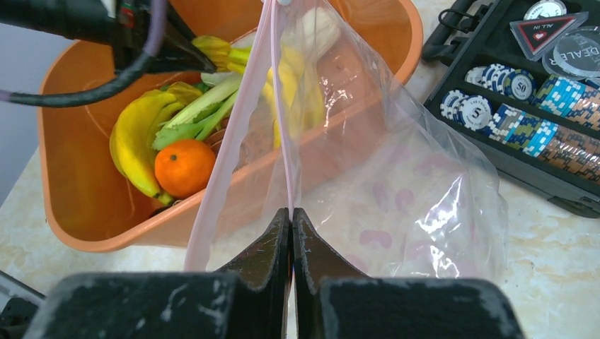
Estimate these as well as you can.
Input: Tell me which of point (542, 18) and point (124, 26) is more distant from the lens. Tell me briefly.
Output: My answer is point (542, 18).
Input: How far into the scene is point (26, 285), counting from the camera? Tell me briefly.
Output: 18.4 in, roughly.
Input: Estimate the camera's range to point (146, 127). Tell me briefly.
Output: 16.5 in from the camera.
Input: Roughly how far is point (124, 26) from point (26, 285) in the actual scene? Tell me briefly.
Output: Somewhere around 18.0 in.
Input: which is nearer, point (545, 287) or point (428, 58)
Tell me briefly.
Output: Point (545, 287), I think.
